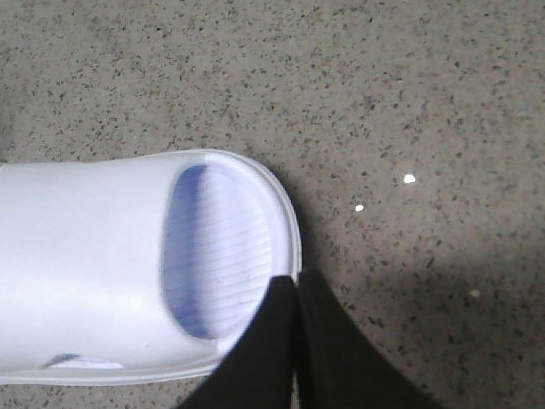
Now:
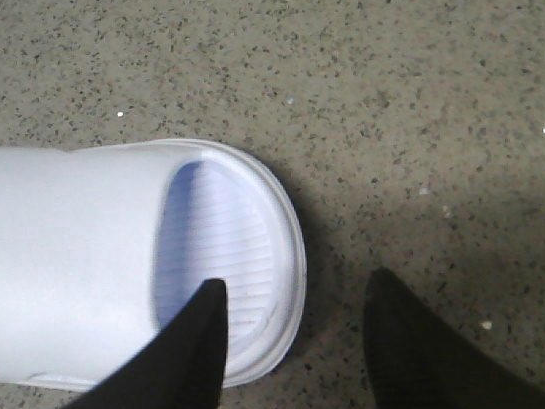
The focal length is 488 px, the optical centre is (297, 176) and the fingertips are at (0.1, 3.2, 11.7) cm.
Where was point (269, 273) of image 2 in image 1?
[268, 260]
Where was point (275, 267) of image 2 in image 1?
[274, 254]
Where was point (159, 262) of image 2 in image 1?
[168, 259]
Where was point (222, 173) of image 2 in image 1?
[225, 174]
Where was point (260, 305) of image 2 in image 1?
[260, 286]
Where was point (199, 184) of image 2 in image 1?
[205, 186]
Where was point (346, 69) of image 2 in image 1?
[335, 81]
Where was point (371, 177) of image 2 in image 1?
[361, 171]
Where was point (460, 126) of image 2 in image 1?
[439, 119]
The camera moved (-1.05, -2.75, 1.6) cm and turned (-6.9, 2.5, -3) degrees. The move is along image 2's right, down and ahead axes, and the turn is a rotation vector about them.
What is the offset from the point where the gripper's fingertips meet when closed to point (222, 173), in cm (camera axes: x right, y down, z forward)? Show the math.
Match in image 1: (225, 174)
Lens distortion: small
Without the rotation = (225, 174) rotated by (6.9, -2.5, 3) degrees = (204, 110)
Shift in y = 110 - 173 = -63 px
Pixels from centre = 110 - 176 = -66 px
Depth = (focal length * move down - pixels from centre * move ahead) / shift = (488 * (-2.75) - (-66) * 1.6) / (-63) = (-1342 - (-105.6)) / (-63) = -1236.4 / (-63) = 19.6 cm
Right of the camera = (x - centre x) * depth / focal length = (222 - 297) * 19.6 / 488 = -3.0 cm
Down from the camera = (y - centre y) * depth / focal length = (173 - 176) * 19.6 / 488 = -0.1 cm
Offset = (right, down, depth) - fingertips = (-3.0, -0.1, 19.6) - (0.1, 3.2, 11.7) = (-3.1, -3.3, 7.9) cm
Between the fingers? no
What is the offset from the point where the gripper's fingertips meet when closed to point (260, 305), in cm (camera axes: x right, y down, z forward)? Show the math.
Match in image 1: (260, 286)
Lens distortion: small
Without the rotation = (260, 286) rotated by (6.9, -2.5, 3) degrees = (235, 223)
Shift in y = 223 - 305 = -82 px
Pixels from centre = 223 - 176 = 47 px
Depth = (focal length * move down - pixels from centre * move ahead) / shift = (488 * (-2.75) - 47 * 1.6) / (-82) = (-1342 - 75.2) / (-82) = -1417.2 / (-82) = 17.3 cm
Right of the camera = (x - centre x) * depth / focal length = (260 - 297) * 17.3 / 488 = -1.3 cm
Down from the camera = (y - centre y) * depth / focal length = (305 - 176) * 17.3 / 488 = 4.6 cm
Offset = (right, down, depth) - fingertips = (-1.3, 4.6, 17.3) - (0.1, 3.2, 11.7) = (-1.4, 1.4, 5.6) cm
Between the fingers? no
